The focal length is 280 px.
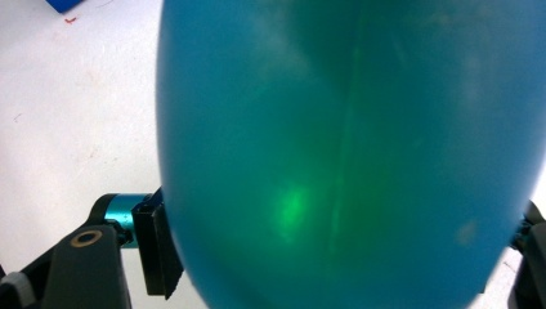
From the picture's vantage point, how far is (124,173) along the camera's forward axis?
20.8cm

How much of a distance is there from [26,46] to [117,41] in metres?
0.089

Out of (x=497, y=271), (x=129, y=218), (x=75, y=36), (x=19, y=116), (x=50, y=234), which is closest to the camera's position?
(x=129, y=218)

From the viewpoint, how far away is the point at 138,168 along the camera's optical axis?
0.684ft

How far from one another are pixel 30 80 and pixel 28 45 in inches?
1.57

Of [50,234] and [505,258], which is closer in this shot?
[505,258]

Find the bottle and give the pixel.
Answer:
[348,148]

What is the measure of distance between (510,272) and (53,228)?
0.992ft

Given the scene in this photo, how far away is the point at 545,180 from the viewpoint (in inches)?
7.11

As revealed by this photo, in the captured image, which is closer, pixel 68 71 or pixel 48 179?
pixel 48 179

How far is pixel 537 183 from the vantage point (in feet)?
0.587

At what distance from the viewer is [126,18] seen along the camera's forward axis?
0.257m

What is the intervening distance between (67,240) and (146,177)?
153 mm

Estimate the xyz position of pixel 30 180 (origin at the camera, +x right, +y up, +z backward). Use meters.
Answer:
(-0.187, -0.021, -0.214)

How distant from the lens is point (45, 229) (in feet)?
0.656

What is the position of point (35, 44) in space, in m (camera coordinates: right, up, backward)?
(-0.219, 0.102, -0.257)

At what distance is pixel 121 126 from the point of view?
0.221m

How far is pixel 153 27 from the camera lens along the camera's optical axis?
9.86 inches
